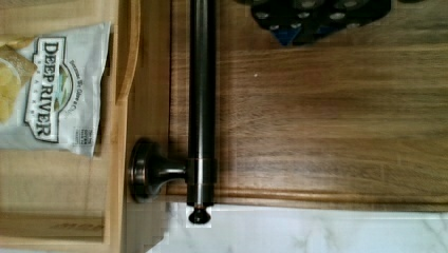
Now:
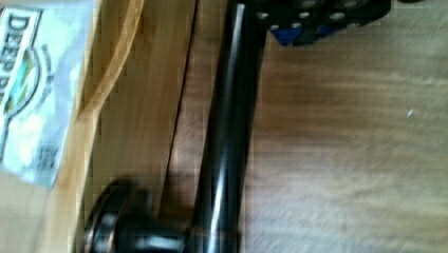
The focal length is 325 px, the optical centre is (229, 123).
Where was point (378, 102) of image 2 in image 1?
[237, 71]
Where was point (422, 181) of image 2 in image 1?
[267, 116]
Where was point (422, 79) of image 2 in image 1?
[262, 52]
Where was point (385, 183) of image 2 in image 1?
[245, 121]
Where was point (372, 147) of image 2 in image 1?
[236, 100]
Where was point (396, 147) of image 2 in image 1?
[250, 97]
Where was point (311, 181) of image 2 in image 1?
hidden
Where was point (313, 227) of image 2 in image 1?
hidden
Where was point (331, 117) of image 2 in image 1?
hidden
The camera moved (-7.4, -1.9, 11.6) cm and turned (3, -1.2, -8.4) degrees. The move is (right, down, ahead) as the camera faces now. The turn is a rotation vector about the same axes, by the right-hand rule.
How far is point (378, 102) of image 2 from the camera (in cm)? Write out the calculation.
Match in image 1: (237, 71)
Lens distortion: small
With the camera's turn undone = (237, 71) rotated by (-3, 1.2, 8.4) degrees = (250, 90)
Disparity in x = 250 − 378 = -128 px
Pixels from centre = 250 − 229 = 21 px
Depth = (focal length × move right − pixels from centre × move ahead) / disparity = (325 × (-7.4) − 21 × 11.6) / (-128) = (-2405 − 243.6) / (-128) = -2648.6 / (-128) = 20.7 cm
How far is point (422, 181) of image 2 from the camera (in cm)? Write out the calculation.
Match in image 1: (267, 116)
Lens distortion: small
With the camera's turn undone = (267, 116) rotated by (-3, 1.2, 8.4) degrees = (273, 139)
Disparity in x = 273 − 422 = -149 px
Pixels from centre = 273 − 229 = 44 px
Depth = (focal length × move right − pixels from centre × move ahead) / disparity = (325 × (-7.4) − 44 × 11.6) / (-149) = (-2405 − 510.4) / (-149) = -2915.4 / (-149) = 19.6 cm
